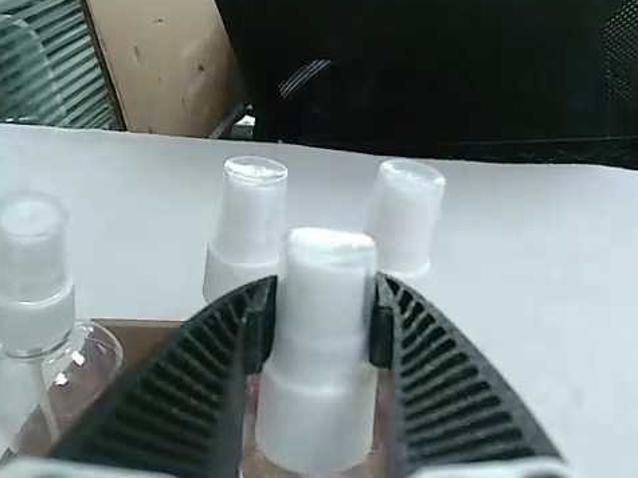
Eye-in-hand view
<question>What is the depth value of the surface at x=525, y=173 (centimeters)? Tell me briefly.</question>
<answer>43.6cm from the camera.</answer>
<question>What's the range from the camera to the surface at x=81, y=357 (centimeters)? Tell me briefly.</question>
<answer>Close to 19.8cm.</answer>
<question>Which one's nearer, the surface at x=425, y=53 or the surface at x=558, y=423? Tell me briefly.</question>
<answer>Looks like the surface at x=558, y=423.</answer>
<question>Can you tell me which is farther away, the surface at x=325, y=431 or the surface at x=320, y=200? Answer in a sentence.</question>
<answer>I'd go with the surface at x=320, y=200.</answer>
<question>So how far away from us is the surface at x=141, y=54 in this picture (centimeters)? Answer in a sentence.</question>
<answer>I'd say 118.7cm.</answer>
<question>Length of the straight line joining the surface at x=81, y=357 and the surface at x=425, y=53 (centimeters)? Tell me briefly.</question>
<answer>Straight line: 42.7cm.</answer>
